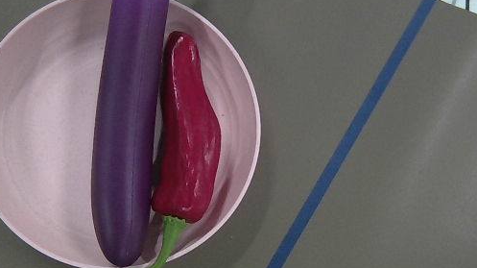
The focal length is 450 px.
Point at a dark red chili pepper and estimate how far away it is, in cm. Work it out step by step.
Position in the image: (191, 125)
Edges: (166, 259), (199, 58)
Apparent size = √((199 − 166)² + (259 − 58)²) = 204 px
Real size ≈ 14.2 cm
Depth = focal length × real size ÷ apparent size = 450 × 14.2 ÷ 204 = 31.3 cm
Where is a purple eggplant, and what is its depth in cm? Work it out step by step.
Position in the image: (123, 153)
Edges: (97, 107), (155, 112)
Apparent size = √((155 − 97)² + (112 − 107)²) = 58 px
Real size ≈ 3.7 cm
Depth = focal length × real size ÷ apparent size = 450 × 3.7 ÷ 58 = 28.7 cm
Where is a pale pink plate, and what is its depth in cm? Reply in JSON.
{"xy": [33, 109], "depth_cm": 32.8}
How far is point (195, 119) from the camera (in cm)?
30.4
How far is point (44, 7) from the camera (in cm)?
30.7
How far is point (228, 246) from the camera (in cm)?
33.9
